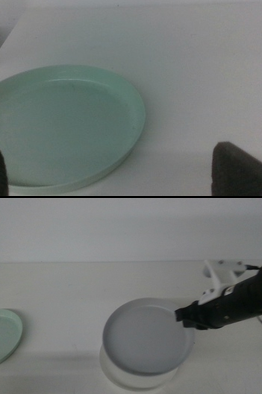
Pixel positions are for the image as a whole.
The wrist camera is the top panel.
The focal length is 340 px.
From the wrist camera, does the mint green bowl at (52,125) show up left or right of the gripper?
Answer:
left
